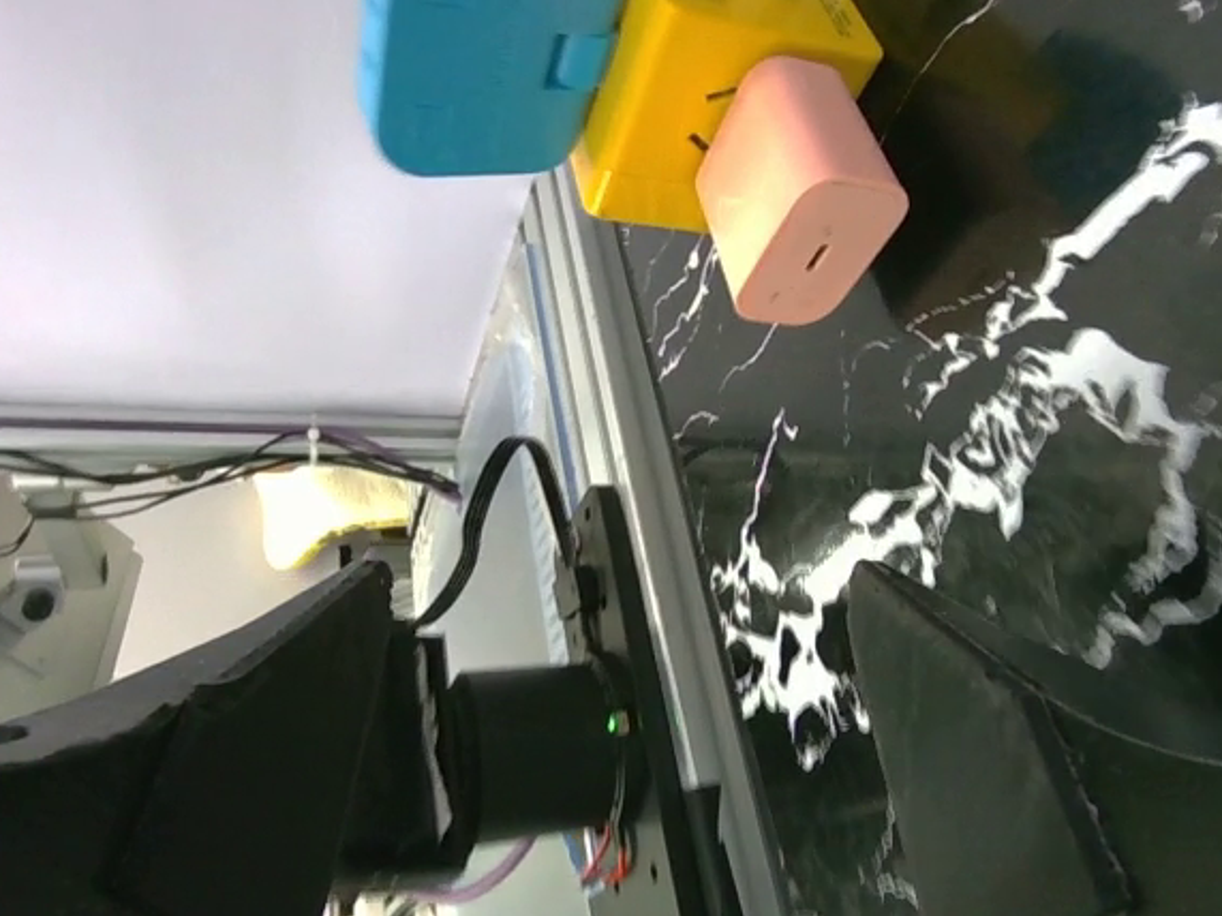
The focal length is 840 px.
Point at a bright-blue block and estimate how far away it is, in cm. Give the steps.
Pixel: (486, 39)
Endpoints: (360, 59), (606, 59)
Span in the image = 606 - 360 = 246 px
Physical span ≈ 5.6 cm
Depth = focal length * physical span / span in the image = 840 * 5.6 / 246 = 19.1 cm
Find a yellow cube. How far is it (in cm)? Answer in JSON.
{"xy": [707, 18], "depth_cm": 17.9}
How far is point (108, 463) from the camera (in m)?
0.59
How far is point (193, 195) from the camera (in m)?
0.44
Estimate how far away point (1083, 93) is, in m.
0.15
